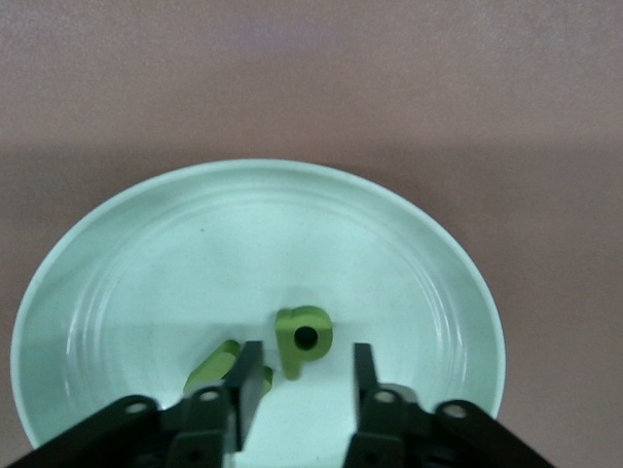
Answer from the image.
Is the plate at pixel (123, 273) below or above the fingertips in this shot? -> above
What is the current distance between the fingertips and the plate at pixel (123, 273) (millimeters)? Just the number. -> 86
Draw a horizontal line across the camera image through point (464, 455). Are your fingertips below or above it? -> above
